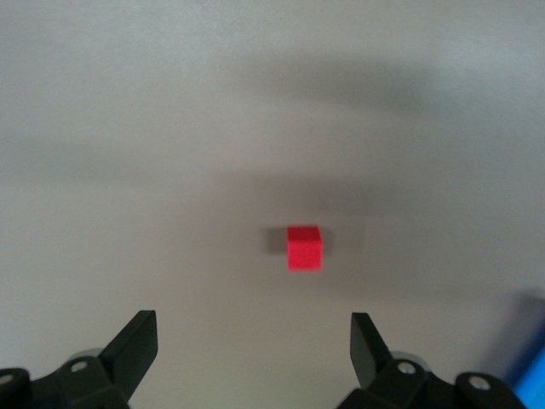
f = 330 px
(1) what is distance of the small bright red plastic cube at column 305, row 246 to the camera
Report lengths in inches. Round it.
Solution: Roughly 13 in.
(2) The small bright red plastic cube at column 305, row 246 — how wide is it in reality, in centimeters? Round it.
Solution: Probably around 3 cm.
